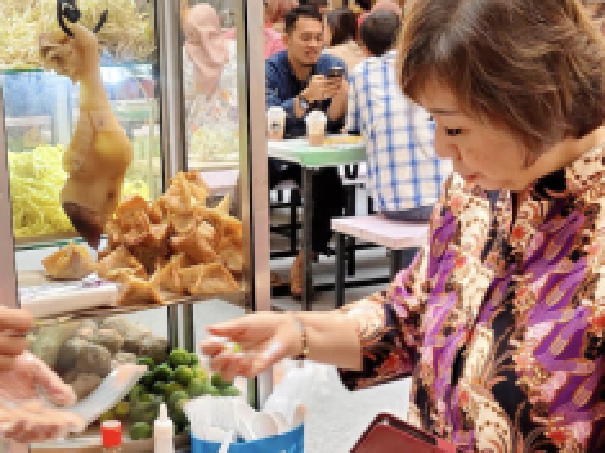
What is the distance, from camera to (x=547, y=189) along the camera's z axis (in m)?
1.62

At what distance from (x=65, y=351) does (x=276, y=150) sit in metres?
4.70

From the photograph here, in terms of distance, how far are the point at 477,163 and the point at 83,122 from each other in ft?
2.99

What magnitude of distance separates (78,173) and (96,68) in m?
0.21

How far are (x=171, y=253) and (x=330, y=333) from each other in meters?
0.42

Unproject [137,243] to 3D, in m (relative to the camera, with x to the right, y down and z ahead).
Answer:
(-0.32, 0.03, 2.18)

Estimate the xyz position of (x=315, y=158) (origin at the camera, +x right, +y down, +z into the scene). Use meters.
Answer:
(0.06, -0.39, 6.59)

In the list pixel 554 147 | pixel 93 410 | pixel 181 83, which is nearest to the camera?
pixel 554 147

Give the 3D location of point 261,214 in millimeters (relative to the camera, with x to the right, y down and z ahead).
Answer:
(-86, -23, 2271)

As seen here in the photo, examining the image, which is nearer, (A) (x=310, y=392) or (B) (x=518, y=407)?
(B) (x=518, y=407)

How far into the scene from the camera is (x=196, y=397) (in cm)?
217

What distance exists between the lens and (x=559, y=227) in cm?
161

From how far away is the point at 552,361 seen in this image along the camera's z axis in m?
1.57

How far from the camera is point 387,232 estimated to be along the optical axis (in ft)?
19.7

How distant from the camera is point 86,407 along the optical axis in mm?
2048

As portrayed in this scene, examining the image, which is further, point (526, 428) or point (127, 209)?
point (127, 209)

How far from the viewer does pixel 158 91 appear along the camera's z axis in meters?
2.40

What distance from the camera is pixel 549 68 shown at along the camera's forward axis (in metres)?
1.53

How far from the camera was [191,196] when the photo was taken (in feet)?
7.28

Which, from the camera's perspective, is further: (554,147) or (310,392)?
(310,392)

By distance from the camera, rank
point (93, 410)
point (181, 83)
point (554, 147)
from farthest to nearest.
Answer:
point (181, 83)
point (93, 410)
point (554, 147)

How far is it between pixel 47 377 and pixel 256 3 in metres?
0.89

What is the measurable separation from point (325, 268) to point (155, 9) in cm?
591
